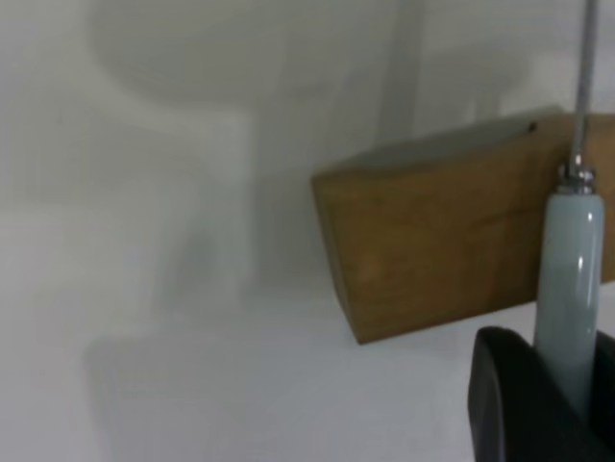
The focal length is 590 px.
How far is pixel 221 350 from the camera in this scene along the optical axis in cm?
15.9

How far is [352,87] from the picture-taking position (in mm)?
145

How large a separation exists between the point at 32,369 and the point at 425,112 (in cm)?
12.1

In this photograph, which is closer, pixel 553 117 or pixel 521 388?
pixel 521 388

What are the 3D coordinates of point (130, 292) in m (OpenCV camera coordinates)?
(-0.047, 0.014, 0.153)

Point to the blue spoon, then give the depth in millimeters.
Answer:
(570, 290), 114 millimeters

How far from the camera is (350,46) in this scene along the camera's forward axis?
0.143 meters

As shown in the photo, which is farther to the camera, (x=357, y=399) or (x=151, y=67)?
(x=357, y=399)

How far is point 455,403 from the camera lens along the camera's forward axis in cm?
17.0

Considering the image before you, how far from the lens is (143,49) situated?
0.140 m

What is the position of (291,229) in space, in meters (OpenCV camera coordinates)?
(-0.006, -0.002, 0.153)

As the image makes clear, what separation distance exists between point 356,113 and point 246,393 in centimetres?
8.1

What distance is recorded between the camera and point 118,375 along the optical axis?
15.8 cm

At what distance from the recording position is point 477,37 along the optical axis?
0.478 feet

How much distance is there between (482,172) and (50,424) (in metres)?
0.128

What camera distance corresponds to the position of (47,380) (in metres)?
0.156

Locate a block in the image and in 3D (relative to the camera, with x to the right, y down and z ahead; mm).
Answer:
[453,231], at (29, -1, 123)

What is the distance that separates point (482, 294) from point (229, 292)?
6.5 centimetres

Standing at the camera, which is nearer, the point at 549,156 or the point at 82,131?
the point at 549,156
